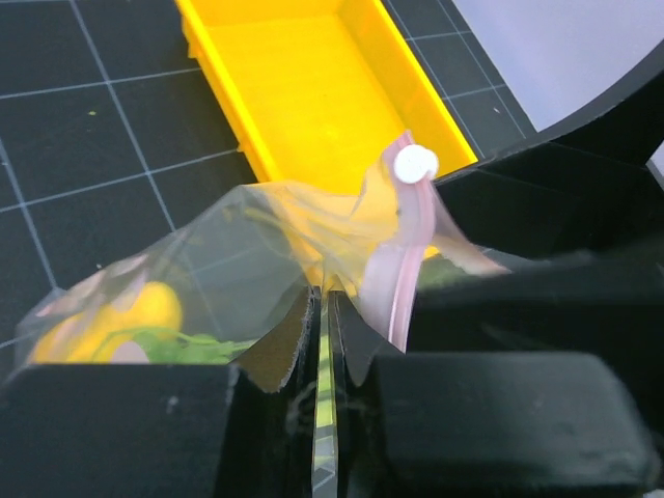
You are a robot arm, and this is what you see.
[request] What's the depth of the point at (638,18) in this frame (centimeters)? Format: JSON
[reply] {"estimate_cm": 53.0}
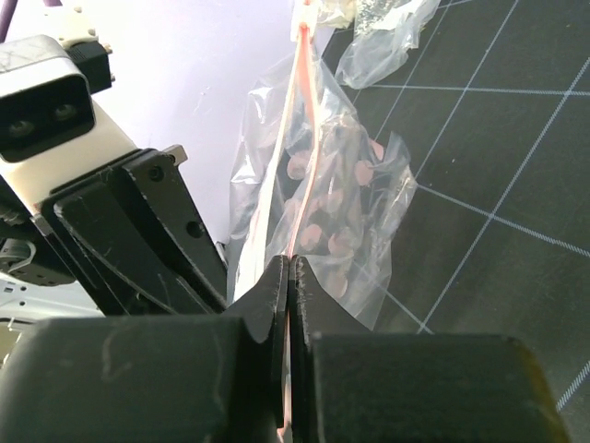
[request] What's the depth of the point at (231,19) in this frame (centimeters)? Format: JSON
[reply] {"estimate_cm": 69.9}
